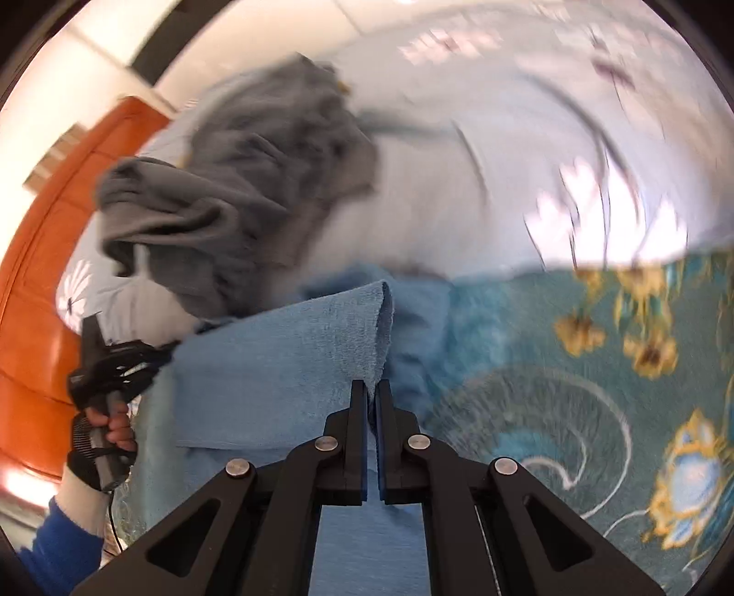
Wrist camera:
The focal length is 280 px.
Question: What's the depth to the point at <255, 160>? In centimetres, please. Answer in JSON.
Answer: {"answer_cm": 16.6}

Question: Which is closest to the camera between the teal patterned plush blanket seen at <550, 412> and the point at <384, 525>? Answer in JSON.
Answer: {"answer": "teal patterned plush blanket seen at <550, 412>"}

Question: Taking the point at <563, 274> as the closer one, how much farther is the point at <255, 228>? In centimetres, please. Answer in JSON.
Answer: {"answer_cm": 3.6}

Question: how far the crumpled dark grey knit sweater seen at <239, 220> from the teal patterned plush blanket seen at <550, 412>
In centimetres, please. Answer in JSON.
Answer: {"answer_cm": 21.3}

